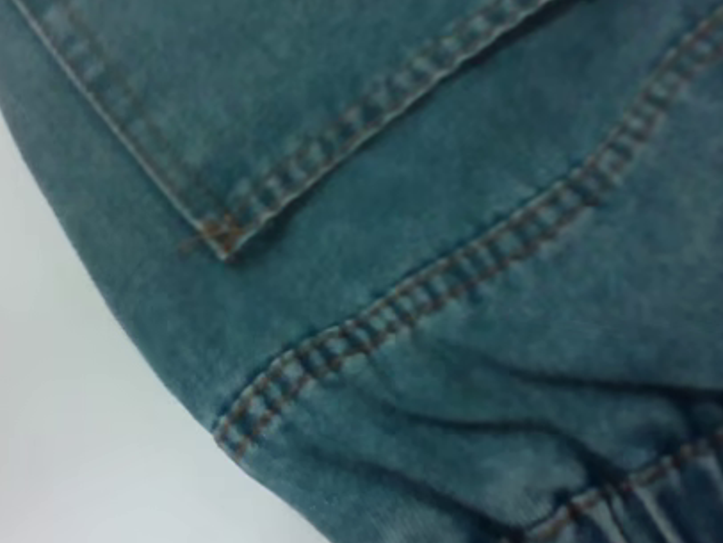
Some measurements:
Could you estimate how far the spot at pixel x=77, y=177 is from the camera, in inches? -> 11.0 inches.
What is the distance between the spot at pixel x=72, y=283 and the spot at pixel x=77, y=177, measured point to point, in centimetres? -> 2.8 centimetres.
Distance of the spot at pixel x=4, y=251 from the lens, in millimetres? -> 286 millimetres.
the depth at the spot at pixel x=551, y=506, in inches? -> 8.8 inches.
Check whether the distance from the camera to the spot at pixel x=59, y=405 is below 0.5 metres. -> Yep.
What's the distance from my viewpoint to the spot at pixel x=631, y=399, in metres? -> 0.228 metres.
